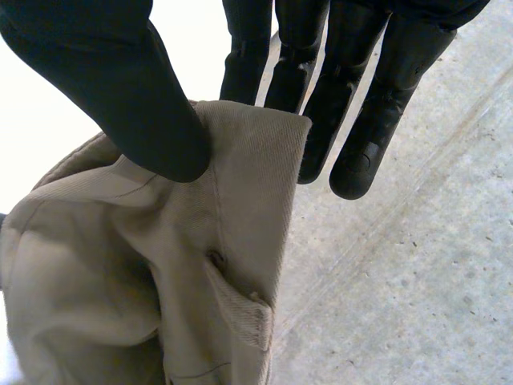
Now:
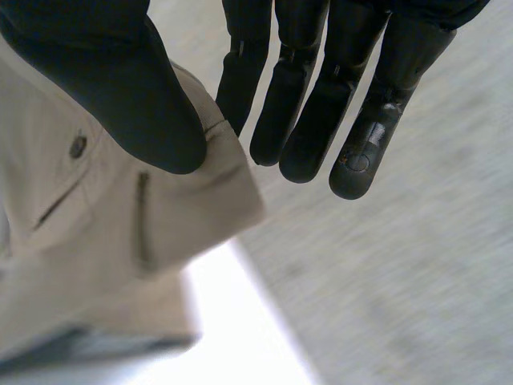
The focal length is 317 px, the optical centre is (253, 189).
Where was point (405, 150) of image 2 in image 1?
[433, 290]
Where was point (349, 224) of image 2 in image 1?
[403, 366]
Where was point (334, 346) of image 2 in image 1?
out of view
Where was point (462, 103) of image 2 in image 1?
[467, 244]
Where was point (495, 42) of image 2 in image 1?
[476, 193]
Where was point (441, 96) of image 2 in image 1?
[448, 240]
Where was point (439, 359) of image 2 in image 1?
out of view
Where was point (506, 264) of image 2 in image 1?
out of view
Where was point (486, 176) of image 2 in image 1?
[510, 306]
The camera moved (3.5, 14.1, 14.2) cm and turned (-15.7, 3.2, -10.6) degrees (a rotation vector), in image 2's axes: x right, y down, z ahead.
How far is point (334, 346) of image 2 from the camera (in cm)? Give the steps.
Same point in image 1: out of view, so can't triangulate
Estimated depth ≈ 51.3 cm
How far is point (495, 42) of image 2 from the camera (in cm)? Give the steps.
Same point in image 1: (476, 193)
Lens distortion: small
Without the rotation = (476, 193) rotated by (15.7, -3.2, 10.6) degrees = (457, 146)
Disparity in y = 146 − 42 = 104 px
Pixels from centre = 146 − 189 = -43 px
Depth = (focal length × move down − pixels from centre × move ahead) / disparity = (317 × 14.1 − (-43) × 14.2) / 104 = (4469.7 − (-610.6)) / 104 = 5080.3 / 104 = 48.8 cm
